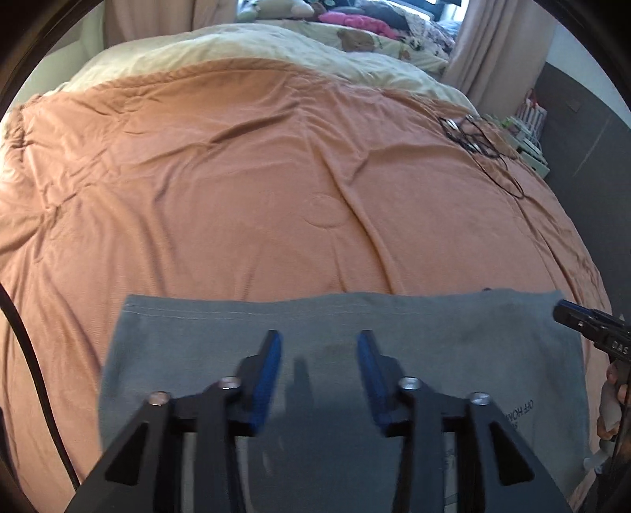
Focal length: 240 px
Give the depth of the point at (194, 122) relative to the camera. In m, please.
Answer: That's 0.325 meters.
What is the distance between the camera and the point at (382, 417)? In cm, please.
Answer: 6.3 centimeters, roughly.
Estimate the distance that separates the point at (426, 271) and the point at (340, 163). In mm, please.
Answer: 177 millimeters or so.
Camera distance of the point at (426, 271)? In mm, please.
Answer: Depth: 227 millimeters.
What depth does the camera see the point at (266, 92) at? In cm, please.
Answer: Its depth is about 38.9 centimeters.
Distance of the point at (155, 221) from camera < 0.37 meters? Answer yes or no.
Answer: yes
